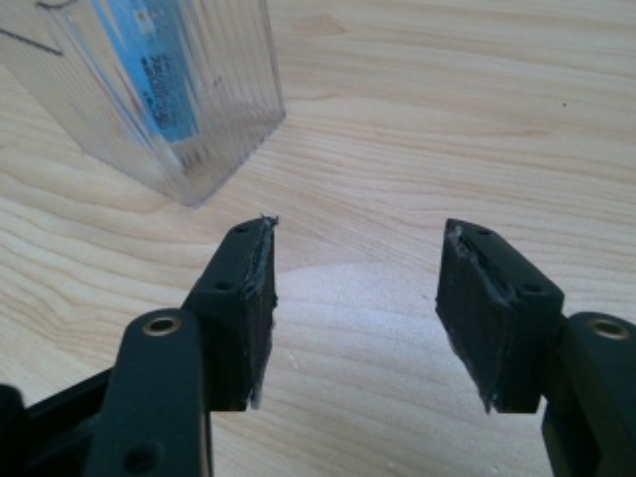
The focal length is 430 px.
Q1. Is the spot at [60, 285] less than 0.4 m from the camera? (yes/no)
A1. Yes.

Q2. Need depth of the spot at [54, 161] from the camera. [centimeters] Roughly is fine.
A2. 25 cm.

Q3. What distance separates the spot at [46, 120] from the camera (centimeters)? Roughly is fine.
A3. 28 cm.

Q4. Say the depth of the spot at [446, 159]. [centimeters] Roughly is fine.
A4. 21 cm.

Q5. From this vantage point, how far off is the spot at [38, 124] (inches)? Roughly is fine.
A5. 11 in.

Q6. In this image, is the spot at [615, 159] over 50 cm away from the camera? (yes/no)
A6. No.

